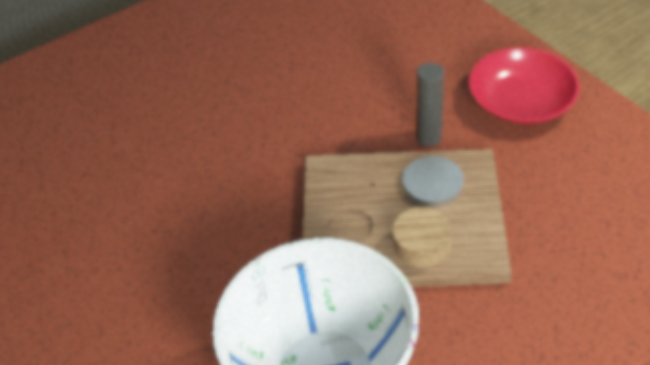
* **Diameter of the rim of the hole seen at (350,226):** 0.04 m
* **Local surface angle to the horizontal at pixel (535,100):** 0 deg
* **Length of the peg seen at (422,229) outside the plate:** 0.02 m
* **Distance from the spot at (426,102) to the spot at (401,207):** 0.10 m
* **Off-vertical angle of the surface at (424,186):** 89 deg
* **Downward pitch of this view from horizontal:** 48 deg
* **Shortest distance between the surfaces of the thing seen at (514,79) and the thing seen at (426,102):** 0.04 m
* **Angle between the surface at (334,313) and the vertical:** 31 deg
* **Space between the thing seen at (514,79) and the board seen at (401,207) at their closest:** 0.03 m
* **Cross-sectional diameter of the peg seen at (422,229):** 0.05 m
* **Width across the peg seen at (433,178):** 0.05 m
